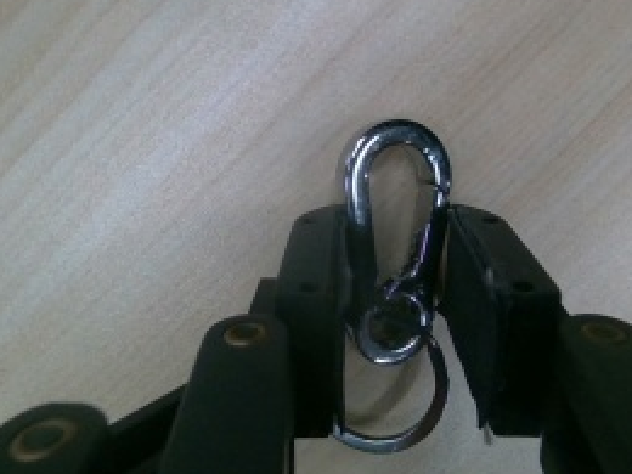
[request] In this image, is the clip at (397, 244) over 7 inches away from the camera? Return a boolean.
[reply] false
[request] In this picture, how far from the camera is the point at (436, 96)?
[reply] roughly 4.2 inches
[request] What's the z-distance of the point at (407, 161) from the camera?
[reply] roughly 4.2 inches
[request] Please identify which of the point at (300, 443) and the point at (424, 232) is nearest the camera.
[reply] the point at (424, 232)
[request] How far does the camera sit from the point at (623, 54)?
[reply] roughly 4.2 inches
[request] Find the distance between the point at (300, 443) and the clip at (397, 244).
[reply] roughly 2.1 inches
